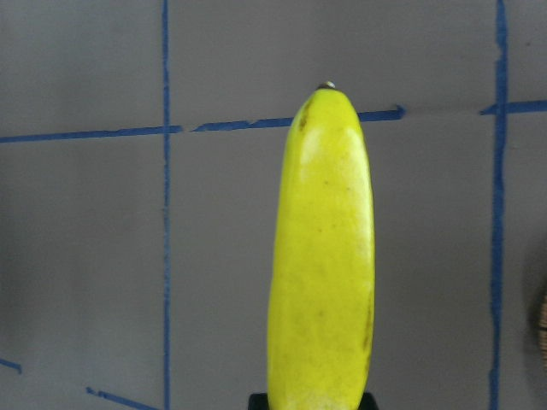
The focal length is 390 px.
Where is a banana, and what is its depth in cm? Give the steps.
Pixel: (321, 294)
Edge pixels: (274, 244), (373, 249)
Apparent size = √((373 − 274)² + (249 − 244)²) = 99 px
Actual size ≈ 3.3 cm
Depth = focal length × actual size ÷ apparent size = 390 × 3.3 ÷ 99 = 13.0 cm
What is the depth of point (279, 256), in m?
0.131
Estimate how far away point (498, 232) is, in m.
0.374
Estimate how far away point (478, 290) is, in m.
0.383
